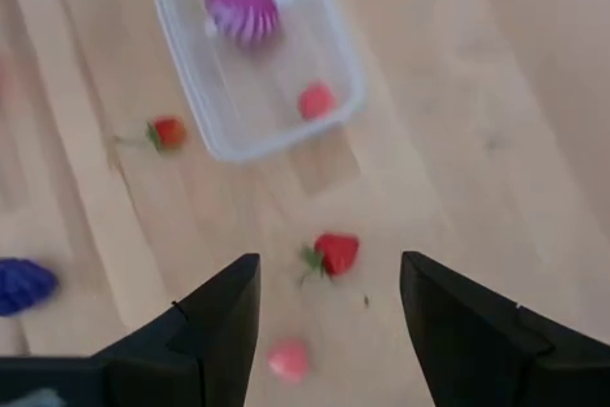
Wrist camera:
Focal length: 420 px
- In the left-right direction, how far is the magenta ball from the fingers (metres)?
= 0.045 left
- Going 0.1 m along the direction the fingers point: short of the magenta ball still? True or false?
= true
